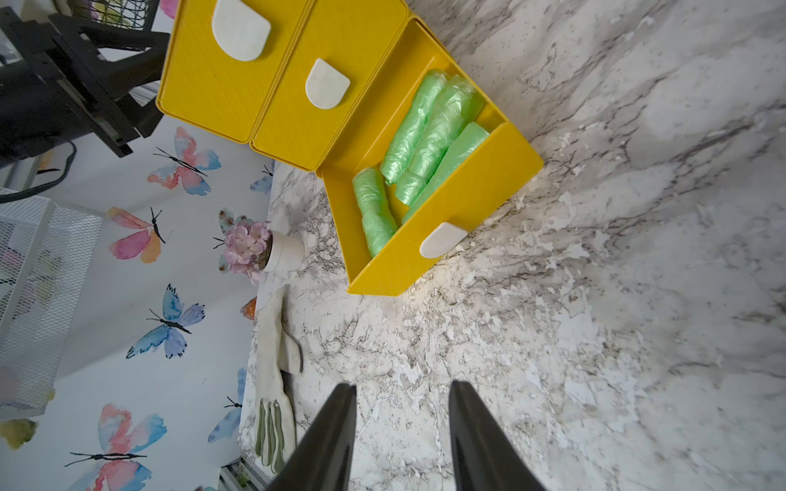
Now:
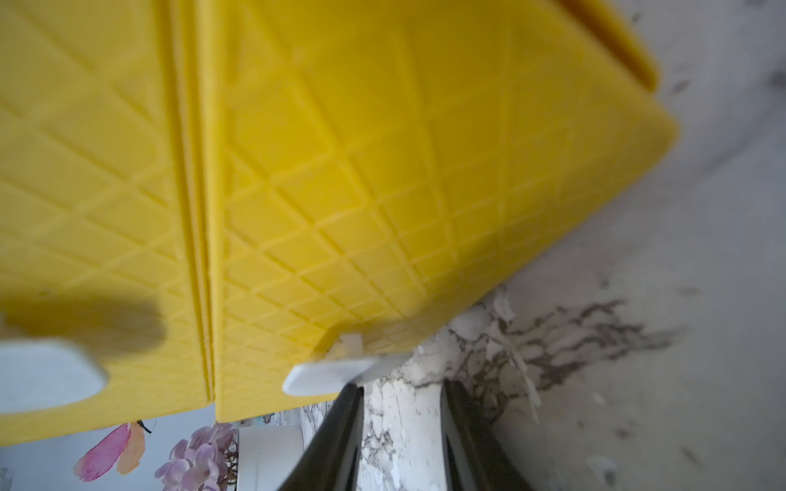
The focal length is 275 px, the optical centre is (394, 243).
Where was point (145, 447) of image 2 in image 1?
[160, 251]
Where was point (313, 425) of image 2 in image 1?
[318, 233]
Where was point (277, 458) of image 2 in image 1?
[291, 248]
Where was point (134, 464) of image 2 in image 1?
[154, 260]
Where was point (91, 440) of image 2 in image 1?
[123, 234]
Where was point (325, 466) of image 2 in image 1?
on the gripper
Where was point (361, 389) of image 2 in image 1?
on the gripper
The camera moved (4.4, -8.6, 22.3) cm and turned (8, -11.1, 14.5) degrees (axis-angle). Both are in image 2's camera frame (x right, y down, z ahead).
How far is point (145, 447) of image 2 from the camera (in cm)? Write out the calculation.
Same point in image 1: (160, 251)
Lens distortion: small, but non-square pixels can throw off triangulation
Estimated depth ≈ 43.2 cm
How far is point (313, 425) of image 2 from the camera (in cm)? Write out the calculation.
Same point in image 1: (318, 233)
Lens distortion: small, but non-square pixels can throw off triangulation
Estimated depth ≈ 25.2 cm
